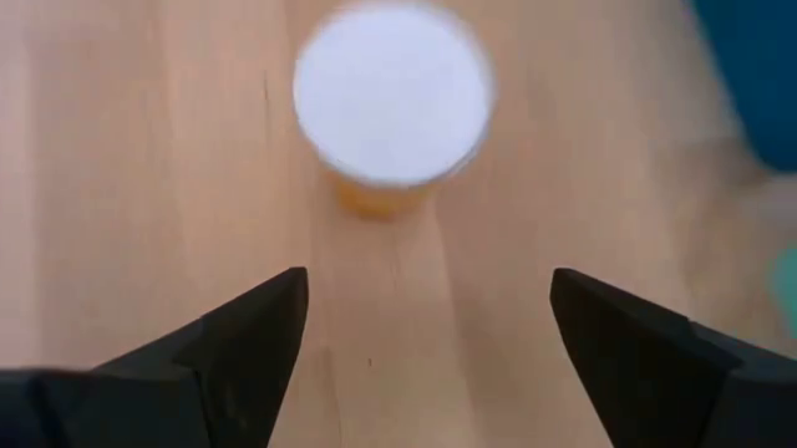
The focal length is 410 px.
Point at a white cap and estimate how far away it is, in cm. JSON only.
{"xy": [394, 76], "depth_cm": 9.4}
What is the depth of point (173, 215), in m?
0.148
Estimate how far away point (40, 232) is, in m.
0.142
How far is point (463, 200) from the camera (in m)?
0.160
